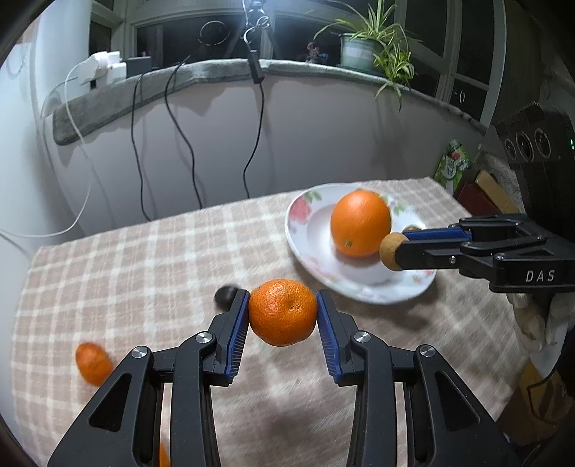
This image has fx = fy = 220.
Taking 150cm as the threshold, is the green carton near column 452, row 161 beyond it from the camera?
no
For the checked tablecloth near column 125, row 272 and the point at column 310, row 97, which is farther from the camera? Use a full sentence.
Between the checked tablecloth near column 125, row 272 and the point at column 310, row 97, the object deeper in the scene is the point at column 310, row 97.
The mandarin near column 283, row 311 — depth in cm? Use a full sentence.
The scene depth at the mandarin near column 283, row 311 is 9.9cm.
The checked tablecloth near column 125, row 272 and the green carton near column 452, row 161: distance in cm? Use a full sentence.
Measured point to point, the checked tablecloth near column 125, row 272 and the green carton near column 452, row 161 are 96.6cm apart.
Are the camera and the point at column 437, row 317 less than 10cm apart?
no
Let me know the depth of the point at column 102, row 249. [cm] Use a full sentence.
The point at column 102, row 249 sits 21.4cm from the camera.
